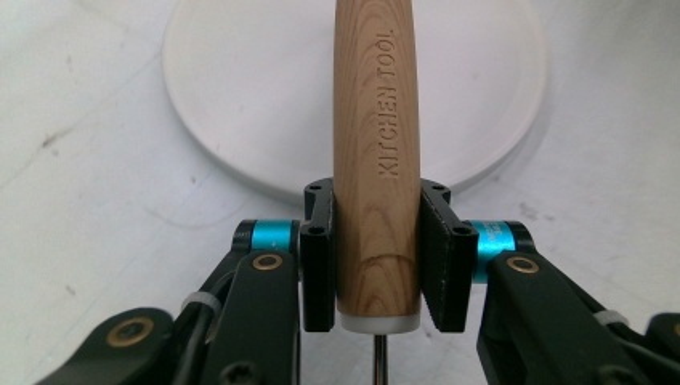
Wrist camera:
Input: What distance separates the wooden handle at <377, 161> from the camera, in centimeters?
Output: 7.8cm
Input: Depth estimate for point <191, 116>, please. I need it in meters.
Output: 0.163m
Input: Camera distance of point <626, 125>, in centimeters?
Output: 18.0cm
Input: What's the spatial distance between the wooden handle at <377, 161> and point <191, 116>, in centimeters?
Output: 11.9cm
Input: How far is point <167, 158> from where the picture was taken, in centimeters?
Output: 16.9cm
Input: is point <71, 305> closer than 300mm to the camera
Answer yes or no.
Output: yes
